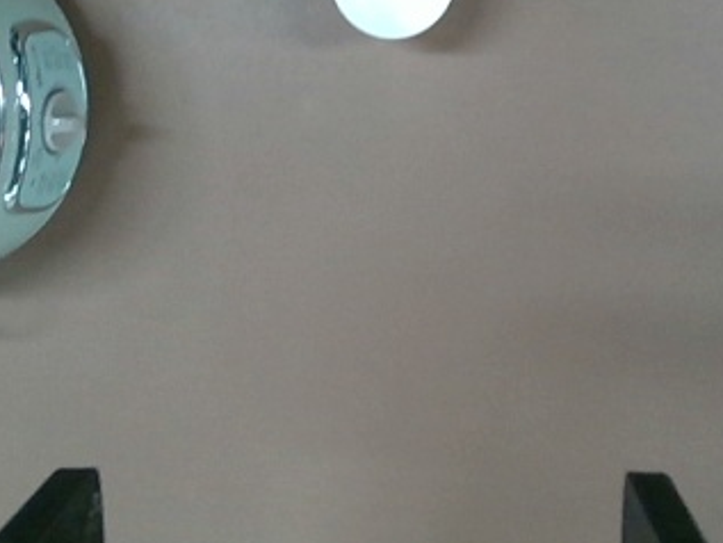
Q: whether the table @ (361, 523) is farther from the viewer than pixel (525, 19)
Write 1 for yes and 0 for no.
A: 1
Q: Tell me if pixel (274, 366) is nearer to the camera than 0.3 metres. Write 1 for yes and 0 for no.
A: 0
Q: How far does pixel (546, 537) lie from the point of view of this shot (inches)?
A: The camera is 26.7 inches from pixel (546, 537).
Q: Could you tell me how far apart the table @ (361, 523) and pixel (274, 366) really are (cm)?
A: Somewhere around 13.8 centimetres.
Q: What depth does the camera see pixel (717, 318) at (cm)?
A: I'd estimate 62.8 centimetres.
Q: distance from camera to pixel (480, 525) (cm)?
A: Estimated at 68.3 centimetres.
